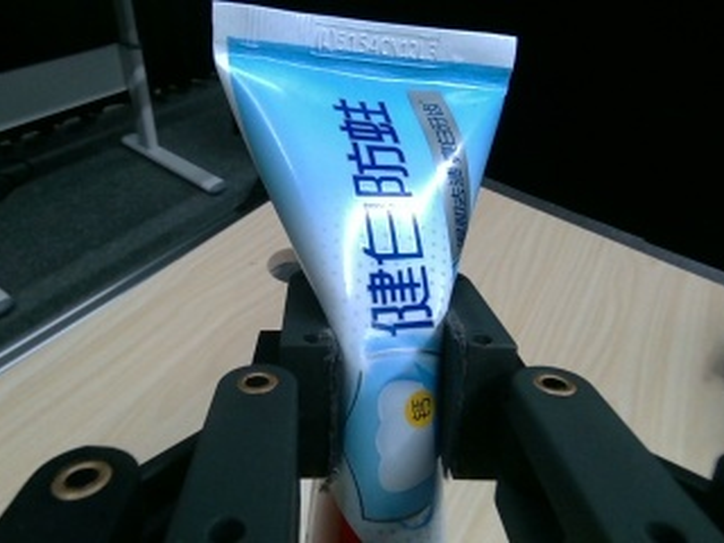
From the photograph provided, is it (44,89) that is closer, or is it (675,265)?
(675,265)

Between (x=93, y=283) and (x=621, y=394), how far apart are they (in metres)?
1.339

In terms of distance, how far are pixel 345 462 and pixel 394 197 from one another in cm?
4.7

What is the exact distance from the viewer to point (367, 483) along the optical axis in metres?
0.084

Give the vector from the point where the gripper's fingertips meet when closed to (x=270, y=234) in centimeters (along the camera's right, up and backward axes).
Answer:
(-9.3, 4.4, -36.5)

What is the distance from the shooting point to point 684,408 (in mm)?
389

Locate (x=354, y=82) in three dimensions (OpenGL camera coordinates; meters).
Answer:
(-0.002, 0.036, -0.093)

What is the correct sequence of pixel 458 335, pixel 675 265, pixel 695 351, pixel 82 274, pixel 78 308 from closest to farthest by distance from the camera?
pixel 458 335
pixel 695 351
pixel 675 265
pixel 78 308
pixel 82 274

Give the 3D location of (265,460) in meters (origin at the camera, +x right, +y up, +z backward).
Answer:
(-0.011, -0.022, -0.055)

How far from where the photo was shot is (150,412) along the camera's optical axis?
32.4 cm

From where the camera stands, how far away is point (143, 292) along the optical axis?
0.404 metres

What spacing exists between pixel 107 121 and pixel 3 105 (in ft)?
2.106

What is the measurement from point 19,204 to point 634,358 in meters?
1.771

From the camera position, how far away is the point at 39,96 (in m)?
1.454

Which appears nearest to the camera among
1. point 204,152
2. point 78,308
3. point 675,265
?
point 675,265

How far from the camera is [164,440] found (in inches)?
12.26

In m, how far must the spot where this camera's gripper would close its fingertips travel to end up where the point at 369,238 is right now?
0.031

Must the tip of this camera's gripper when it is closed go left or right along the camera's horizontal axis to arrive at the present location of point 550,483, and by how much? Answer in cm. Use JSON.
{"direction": "right", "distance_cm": 1.9}

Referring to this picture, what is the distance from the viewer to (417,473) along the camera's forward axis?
86 mm

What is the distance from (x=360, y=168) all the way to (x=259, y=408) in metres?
0.046

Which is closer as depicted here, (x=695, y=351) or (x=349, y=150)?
(x=349, y=150)

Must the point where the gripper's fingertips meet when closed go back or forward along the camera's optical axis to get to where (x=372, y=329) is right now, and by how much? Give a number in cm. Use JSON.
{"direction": "back", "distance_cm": 3.0}

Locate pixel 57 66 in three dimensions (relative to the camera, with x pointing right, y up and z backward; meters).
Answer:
(-0.945, 0.636, -1.459)

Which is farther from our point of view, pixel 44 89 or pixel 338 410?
pixel 44 89

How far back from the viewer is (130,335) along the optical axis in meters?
0.369

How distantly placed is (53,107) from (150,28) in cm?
76.1

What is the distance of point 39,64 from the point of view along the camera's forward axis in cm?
141.3
